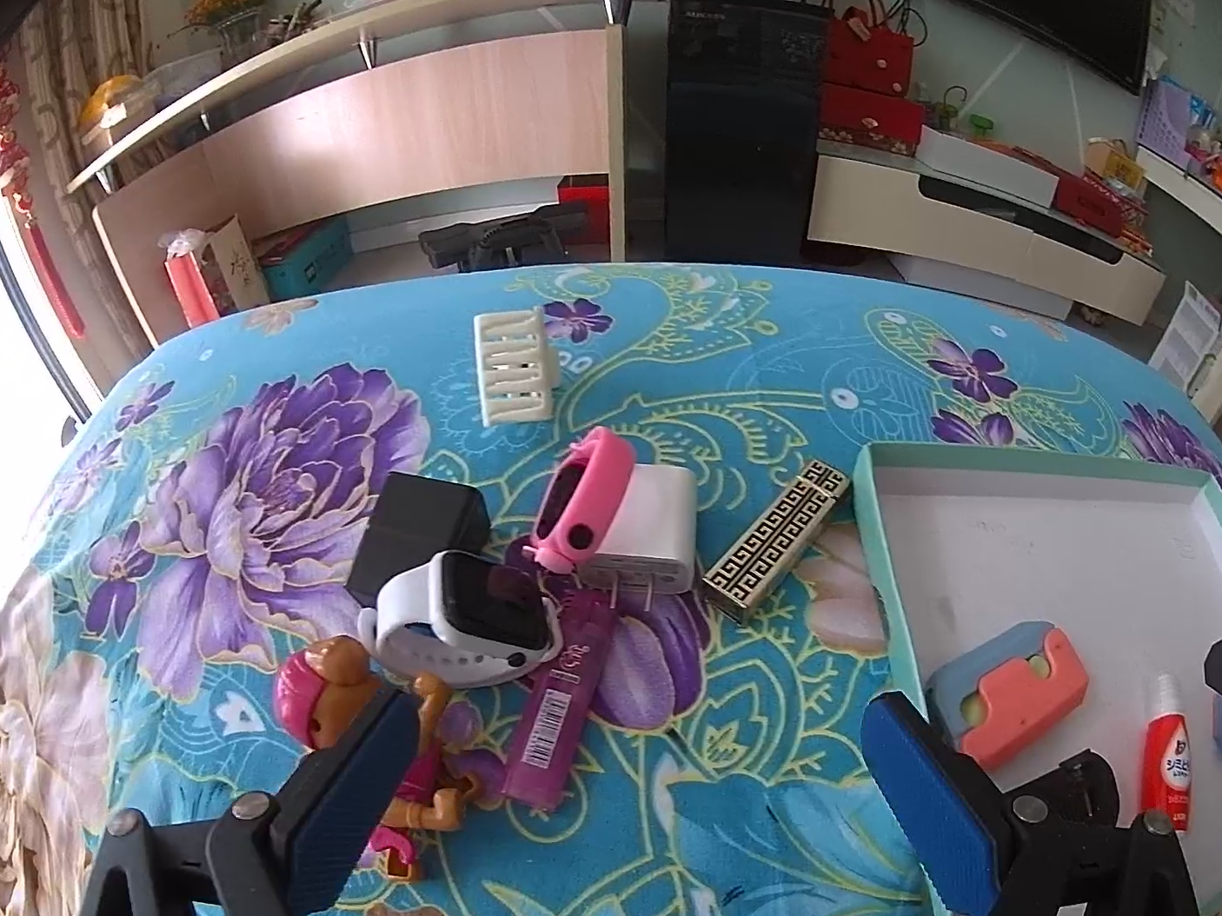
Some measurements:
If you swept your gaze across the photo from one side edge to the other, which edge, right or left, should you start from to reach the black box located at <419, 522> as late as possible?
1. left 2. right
2.

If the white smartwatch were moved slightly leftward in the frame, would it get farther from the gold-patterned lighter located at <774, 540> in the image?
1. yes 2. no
1.

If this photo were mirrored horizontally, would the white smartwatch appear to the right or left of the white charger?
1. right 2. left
1.

